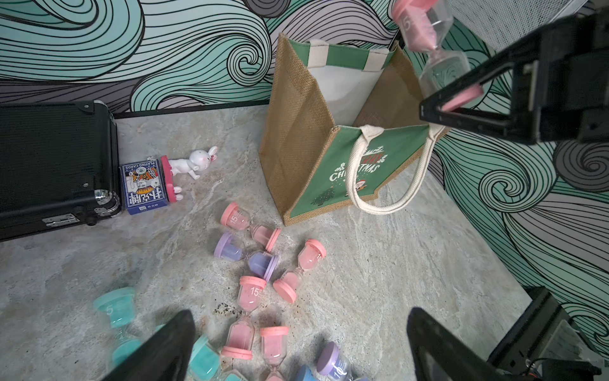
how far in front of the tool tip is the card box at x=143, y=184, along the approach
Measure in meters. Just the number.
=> 0.280
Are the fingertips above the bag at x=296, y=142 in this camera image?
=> no
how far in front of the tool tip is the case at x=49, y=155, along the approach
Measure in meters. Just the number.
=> 0.247
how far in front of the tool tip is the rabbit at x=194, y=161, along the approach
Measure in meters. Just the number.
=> 0.328
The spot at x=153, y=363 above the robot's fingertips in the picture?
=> no
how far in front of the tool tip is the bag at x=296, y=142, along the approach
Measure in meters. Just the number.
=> 0.258
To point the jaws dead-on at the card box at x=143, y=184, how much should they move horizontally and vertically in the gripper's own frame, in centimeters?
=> left by 27.5, down by 6.7
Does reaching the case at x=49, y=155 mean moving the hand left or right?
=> left
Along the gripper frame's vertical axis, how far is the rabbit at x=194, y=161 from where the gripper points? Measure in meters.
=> down by 0.043
